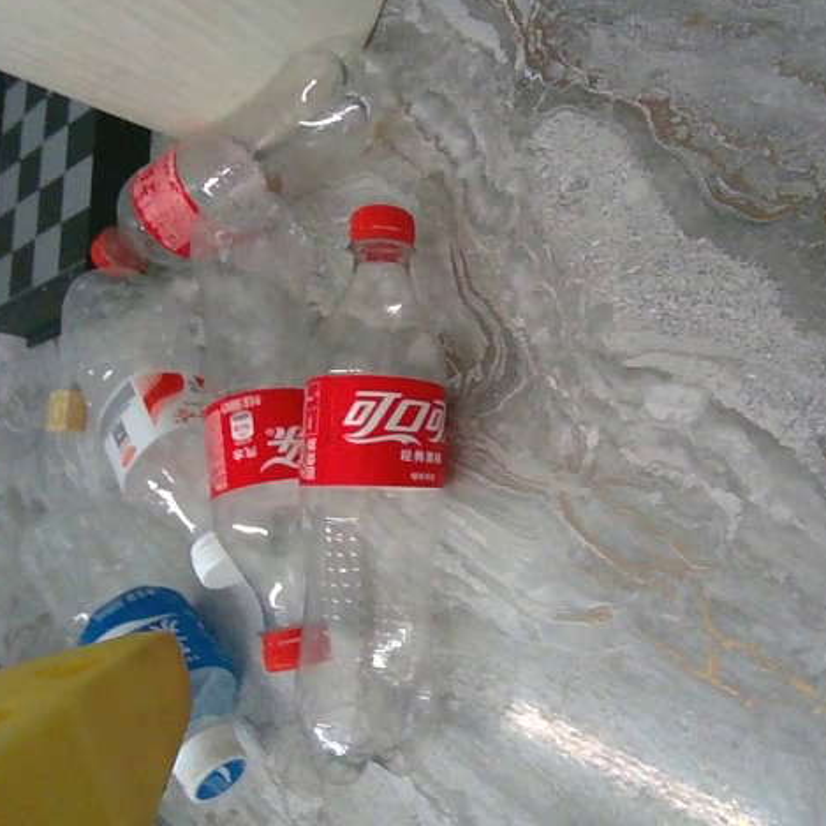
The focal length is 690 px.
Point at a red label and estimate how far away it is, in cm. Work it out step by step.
Pixel: (370, 428)
Edges: (304, 429), (442, 433)
Size in the image = √((442 − 304)² + (433 − 429)²) = 138 px
True size ≈ 5.7 cm
Distance = focal length × true size ÷ size in the image = 690 × 5.7 ÷ 138 = 28.5 cm
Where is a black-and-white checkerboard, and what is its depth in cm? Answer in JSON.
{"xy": [62, 161], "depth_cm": 50.8}
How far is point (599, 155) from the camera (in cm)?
30.1
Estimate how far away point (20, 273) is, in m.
0.52
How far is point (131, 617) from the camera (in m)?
0.37
